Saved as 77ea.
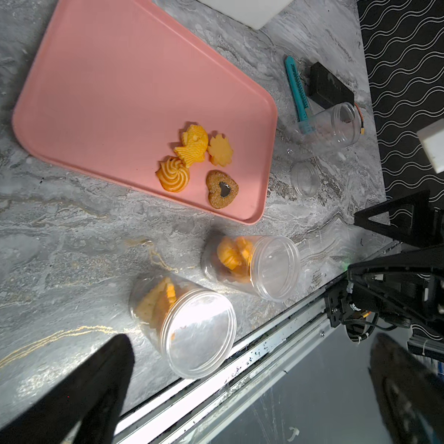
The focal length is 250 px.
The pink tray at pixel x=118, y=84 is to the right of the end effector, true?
nope
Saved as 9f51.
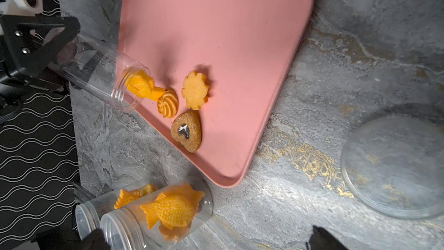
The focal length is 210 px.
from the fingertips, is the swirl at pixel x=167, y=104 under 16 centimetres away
nope
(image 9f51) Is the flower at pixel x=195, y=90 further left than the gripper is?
yep
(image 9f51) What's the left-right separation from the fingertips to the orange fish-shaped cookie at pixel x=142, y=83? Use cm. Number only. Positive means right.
-9.2
